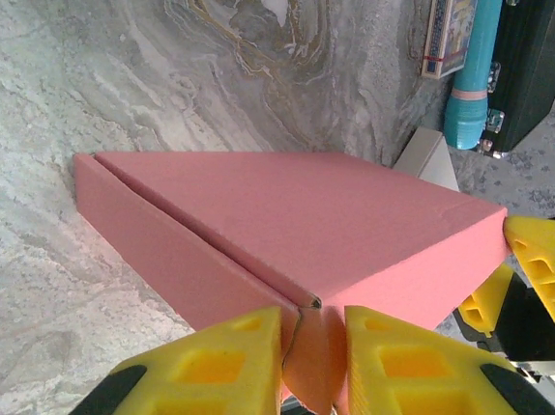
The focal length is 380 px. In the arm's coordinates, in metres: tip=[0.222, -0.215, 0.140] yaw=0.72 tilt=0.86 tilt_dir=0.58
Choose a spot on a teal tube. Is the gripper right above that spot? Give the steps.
Teal tube: at (466, 108)
Where the gripper would land: (239, 275)
Error right in the picture ~ 0.364 m
Error up in the picture ~ -0.069 m (as if seen from straight overhead; perspective puts the point's pixel above the landing spot)
Picture right, in the arm's axes = (cos(yaw), sin(yaw)) = (cos(0.72), sin(0.72)) = (0.752, 0.659)
Picture up, in the arm's axes = (-sin(yaw), cos(yaw)) = (-0.659, 0.752)
Move = error right * picture right + error up * picture up = 0.364 * (0.752, 0.659) + (-0.069) * (-0.659, 0.752) = (0.319, 0.188) m
Target = tip + move = (0.222, -0.215) + (0.319, 0.188) = (0.541, -0.027) m
Distance to move = sqrt(0.319**2 + 0.188**2) = 0.370 m
Lined up (within 0.02 m)? 0.370 >= 0.02, so no
